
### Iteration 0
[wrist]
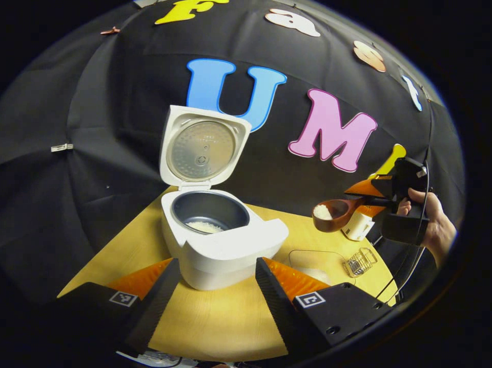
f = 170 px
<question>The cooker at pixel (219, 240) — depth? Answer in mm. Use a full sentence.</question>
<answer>Relative to the camera, the cooker at pixel (219, 240) sits at a depth of 249 millimetres.</answer>
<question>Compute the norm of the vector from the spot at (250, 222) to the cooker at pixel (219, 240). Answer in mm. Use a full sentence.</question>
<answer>The distance from the spot at (250, 222) to the cooker at pixel (219, 240) is 172 millimetres.</answer>
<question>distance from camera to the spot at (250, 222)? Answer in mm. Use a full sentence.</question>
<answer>Along the camera's viewing axis, the spot at (250, 222) is 412 millimetres out.</answer>
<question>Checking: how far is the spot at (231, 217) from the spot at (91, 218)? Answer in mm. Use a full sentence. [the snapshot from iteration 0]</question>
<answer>Measured point to point, the spot at (231, 217) and the spot at (91, 218) are 647 millimetres apart.</answer>

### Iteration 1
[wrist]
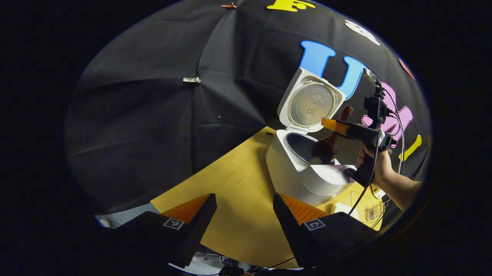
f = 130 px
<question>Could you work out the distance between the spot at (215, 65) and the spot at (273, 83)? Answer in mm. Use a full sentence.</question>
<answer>The straight-line distance between the spot at (215, 65) and the spot at (273, 83) is 326 millimetres.</answer>
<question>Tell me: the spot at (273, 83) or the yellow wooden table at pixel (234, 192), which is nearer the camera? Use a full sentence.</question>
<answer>Checking the spot at (273, 83) against the yellow wooden table at pixel (234, 192), the one with less depth is the yellow wooden table at pixel (234, 192).</answer>
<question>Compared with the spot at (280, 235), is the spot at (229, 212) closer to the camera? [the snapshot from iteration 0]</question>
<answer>No.</answer>
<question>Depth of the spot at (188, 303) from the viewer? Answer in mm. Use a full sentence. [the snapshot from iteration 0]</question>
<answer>In camera coordinates, the spot at (188, 303) has a depth of 243 millimetres.</answer>
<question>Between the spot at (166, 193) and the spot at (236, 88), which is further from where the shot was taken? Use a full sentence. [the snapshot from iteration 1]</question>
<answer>Seen from the camera, of the spot at (236, 88) and the spot at (166, 193) the further one is the spot at (236, 88).</answer>
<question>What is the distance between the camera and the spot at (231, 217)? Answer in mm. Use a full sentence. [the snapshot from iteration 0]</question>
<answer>The z-distance from the camera to the spot at (231, 217) is 489 millimetres.</answer>
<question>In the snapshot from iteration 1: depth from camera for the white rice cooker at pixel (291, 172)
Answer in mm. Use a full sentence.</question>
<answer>Measured from the camera, the white rice cooker at pixel (291, 172) is 278 millimetres away.</answer>
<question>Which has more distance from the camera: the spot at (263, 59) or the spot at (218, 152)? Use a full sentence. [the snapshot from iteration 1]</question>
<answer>When the spot at (218, 152) and the spot at (263, 59) are compared by camera distance, the farther is the spot at (218, 152).</answer>
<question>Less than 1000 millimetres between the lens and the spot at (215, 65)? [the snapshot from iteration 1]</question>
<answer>Yes.</answer>
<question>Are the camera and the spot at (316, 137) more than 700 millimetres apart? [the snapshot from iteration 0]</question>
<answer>No.</answer>
